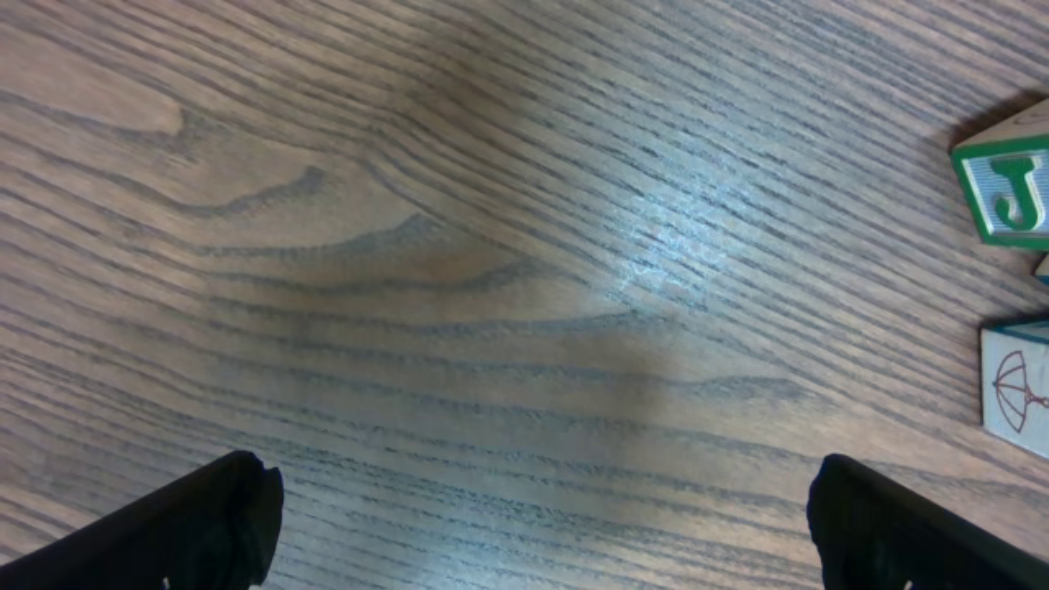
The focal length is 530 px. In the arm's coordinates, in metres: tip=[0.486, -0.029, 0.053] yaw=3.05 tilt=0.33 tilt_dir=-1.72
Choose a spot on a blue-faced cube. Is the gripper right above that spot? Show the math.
Blue-faced cube: pixel (1000, 158)
Spot straight below the gripper: (518, 388)
Gap right in the image ≈ 0.115 m
Gap up in the image ≈ 0.064 m
Image right, in the arm's axes = (cos(yaw), sin(yaw)) = (cos(3.05), sin(3.05)) = (-0.996, 0.091)
Image up, in the arm's axes = (-sin(yaw), cos(yaw)) = (-0.091, -0.996)
Move = gap right × image right + gap up × image up = 0.115 × (-0.996, 0.091) + 0.064 × (-0.091, -0.996) = (-0.120, -0.053) m
Target = tip + move = (0.486, -0.029) + (-0.120, -0.053) = (0.366, -0.082) m
Distance to move = √((-0.120)² + (-0.053)²) = 0.131 m
Lined up (within 0.02 m)? 0.131 ≥ 0.02, so no
